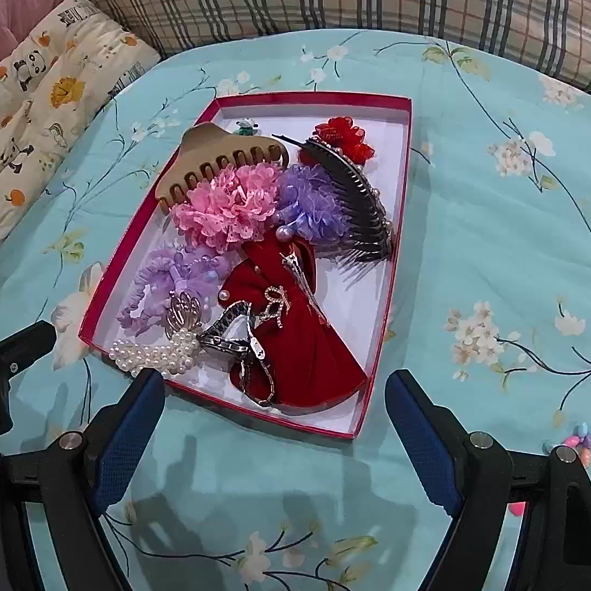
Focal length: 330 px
Prompt: If one person said the small red glittery flower clip at pixel column 339, row 132 is left of the sequin flower at pixel column 227, row 210 and another said the sequin flower at pixel column 227, row 210 is left of the small red glittery flower clip at pixel column 339, row 132, which claim would be right, the first claim or the second claim?
Response: The second claim

Prompt: If fog creeps into the image from the top edge, which of the crimson velvet bow at pixel column 315, row 371 or the small red glittery flower clip at pixel column 339, row 132 is swallowed first?
Response: The small red glittery flower clip

Prompt: Told to pick the object farther right in the photo, which should the robot choose: the sequin flower at pixel column 227, row 210 or the small red glittery flower clip at pixel column 339, row 132?
Response: The small red glittery flower clip

